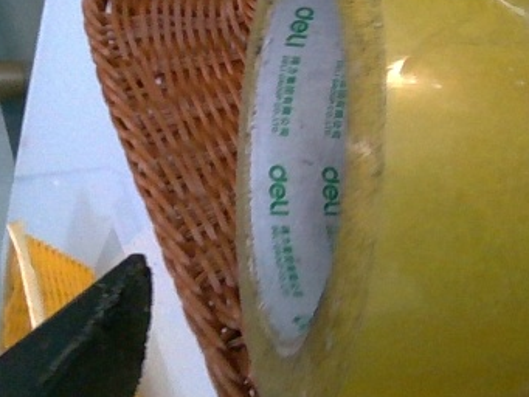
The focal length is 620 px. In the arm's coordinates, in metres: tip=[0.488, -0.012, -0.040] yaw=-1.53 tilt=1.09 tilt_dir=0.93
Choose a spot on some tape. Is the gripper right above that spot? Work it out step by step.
Tape: at (469, 177)
Going straight down, the gripper lands at: (393, 274)
Offset right in the picture ≈ 0.021 m
Offset up in the picture ≈ 0.016 m
Picture right, in the arm's axes = (cos(yaw), sin(yaw)) = (cos(-1.53), sin(-1.53)) = (0.041, -0.999)
Picture up, in the arm's axes = (-sin(yaw), cos(yaw)) = (0.999, 0.041)
Move = offset right × picture right + offset up × picture up = 0.021 × (0.041, -0.999) + 0.016 × (0.999, 0.041) = (0.017, -0.020) m
Target = tip + move = (0.488, -0.012) + (0.017, -0.020) = (0.505, -0.032) m
Length of the move = √(0.017² + (-0.020)²) = 0.026 m
Lined up (within 0.02 m)? 0.026 ≥ 0.02, so no
